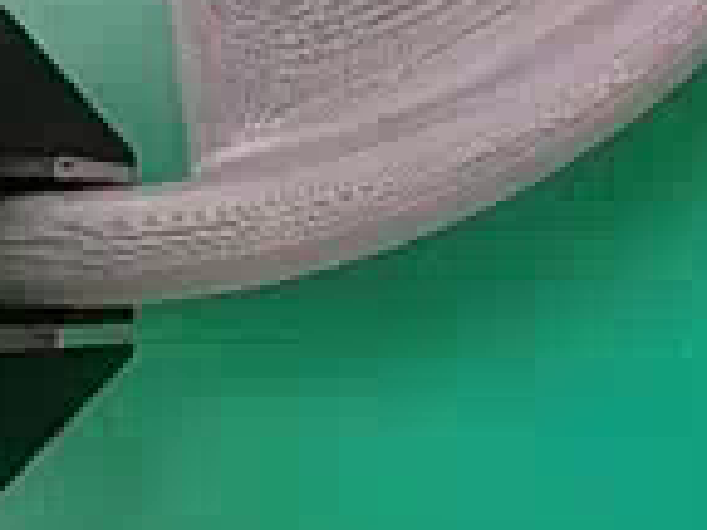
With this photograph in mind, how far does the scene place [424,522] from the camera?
0.789 feet

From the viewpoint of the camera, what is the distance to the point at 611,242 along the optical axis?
0.24 meters

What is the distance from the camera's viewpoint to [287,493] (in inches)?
9.51

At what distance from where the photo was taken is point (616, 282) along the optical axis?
23.7cm

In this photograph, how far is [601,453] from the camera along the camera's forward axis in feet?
0.78

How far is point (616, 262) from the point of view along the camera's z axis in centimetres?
23.7

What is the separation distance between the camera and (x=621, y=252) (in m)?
0.24
